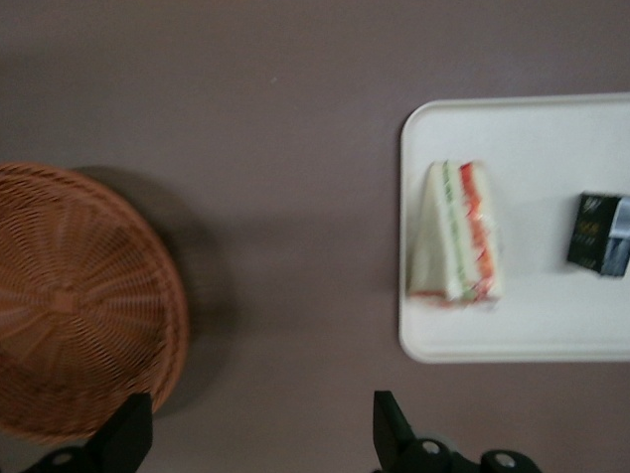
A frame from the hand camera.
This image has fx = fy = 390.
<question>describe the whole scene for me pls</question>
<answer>The camera looks down on a plain brownish-grey surface, with black gripper fingers at the bottom edge. A round wicker basket is partly cut off at the left, and a white tray runs out of frame at the right. The tray holds a wedge with white, green and red layers and a small dark box.</answer>
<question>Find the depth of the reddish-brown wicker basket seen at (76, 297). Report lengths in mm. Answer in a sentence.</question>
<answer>It's roughly 416 millimetres from the lens.</answer>
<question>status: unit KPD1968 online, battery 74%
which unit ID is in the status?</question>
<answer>The unit ID is KPD1968.</answer>
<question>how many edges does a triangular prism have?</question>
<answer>Nine edges</answer>
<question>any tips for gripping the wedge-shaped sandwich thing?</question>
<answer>Close gently on its sides, since it looks soft and could squash.</answer>
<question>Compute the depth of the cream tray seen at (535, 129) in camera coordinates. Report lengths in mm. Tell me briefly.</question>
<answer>About 379 millimetres from the camera.</answer>
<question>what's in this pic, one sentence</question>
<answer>A gripper's view of a table with a woven basket on the left and a white tray on the right holding a sandwich-like wedge and a small dark box.</answer>
